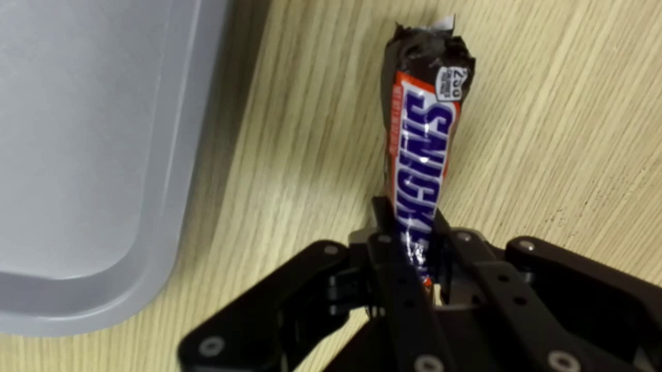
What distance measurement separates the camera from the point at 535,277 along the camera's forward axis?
11.5cm

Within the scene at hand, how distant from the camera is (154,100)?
148mm

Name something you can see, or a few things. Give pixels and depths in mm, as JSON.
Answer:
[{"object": "tray", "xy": [77, 140], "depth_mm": 151}]

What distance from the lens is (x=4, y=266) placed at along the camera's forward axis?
0.555 ft

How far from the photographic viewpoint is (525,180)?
183 mm

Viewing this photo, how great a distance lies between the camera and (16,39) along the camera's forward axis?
0.134m

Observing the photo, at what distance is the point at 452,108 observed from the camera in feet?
0.408

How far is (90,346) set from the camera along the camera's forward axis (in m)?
0.197

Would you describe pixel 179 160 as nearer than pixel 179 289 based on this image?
Yes

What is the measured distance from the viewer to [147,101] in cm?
14.8

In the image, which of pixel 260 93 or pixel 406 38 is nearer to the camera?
pixel 406 38

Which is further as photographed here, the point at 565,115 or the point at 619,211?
the point at 619,211

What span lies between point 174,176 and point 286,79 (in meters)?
0.059

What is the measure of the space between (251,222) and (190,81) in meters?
0.070

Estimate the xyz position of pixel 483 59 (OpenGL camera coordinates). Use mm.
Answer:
(62, 53, -156)

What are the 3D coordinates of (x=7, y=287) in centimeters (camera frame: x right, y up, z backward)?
(-14.3, -4.4, -16.7)

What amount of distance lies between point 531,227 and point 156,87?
0.187 meters

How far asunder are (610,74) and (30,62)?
231 millimetres
